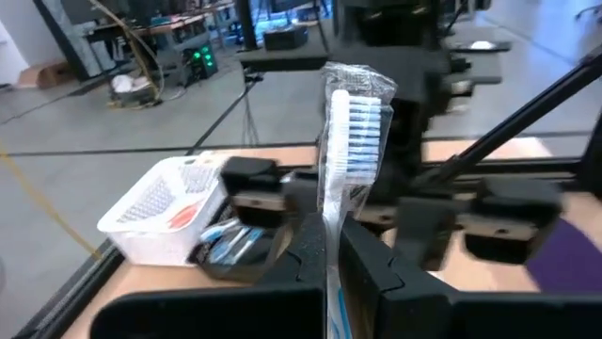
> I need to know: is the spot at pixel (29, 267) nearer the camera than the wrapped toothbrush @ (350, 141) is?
No.
